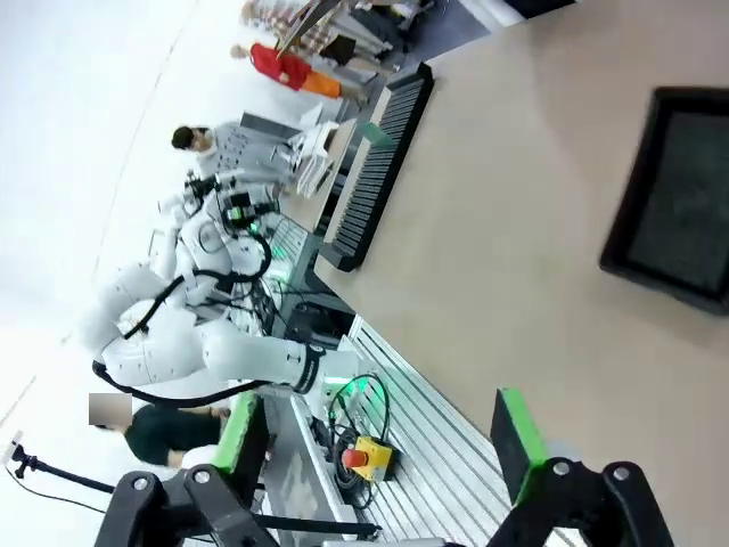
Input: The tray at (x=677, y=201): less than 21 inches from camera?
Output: yes
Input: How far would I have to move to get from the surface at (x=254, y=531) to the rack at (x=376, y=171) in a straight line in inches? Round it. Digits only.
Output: 34
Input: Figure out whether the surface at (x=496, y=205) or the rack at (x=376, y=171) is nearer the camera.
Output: surface at (x=496, y=205)
